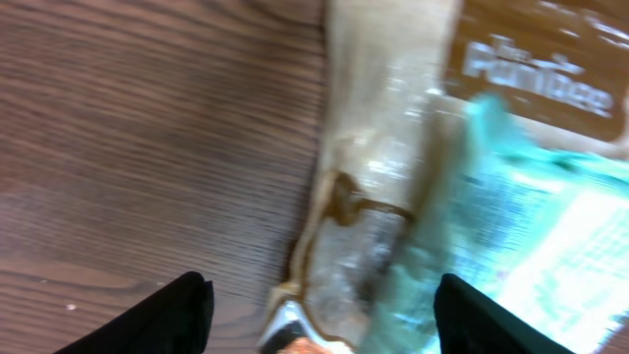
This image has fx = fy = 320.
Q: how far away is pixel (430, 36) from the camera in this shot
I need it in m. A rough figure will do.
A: Approximately 0.11 m
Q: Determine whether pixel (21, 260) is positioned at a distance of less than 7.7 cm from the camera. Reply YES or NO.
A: NO
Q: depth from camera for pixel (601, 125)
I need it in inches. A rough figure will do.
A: Approximately 4 in
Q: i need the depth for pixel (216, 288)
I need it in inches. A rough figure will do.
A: Approximately 7 in
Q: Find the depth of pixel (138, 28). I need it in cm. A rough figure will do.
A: Approximately 13 cm
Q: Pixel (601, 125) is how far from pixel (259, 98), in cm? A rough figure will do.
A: Approximately 13 cm
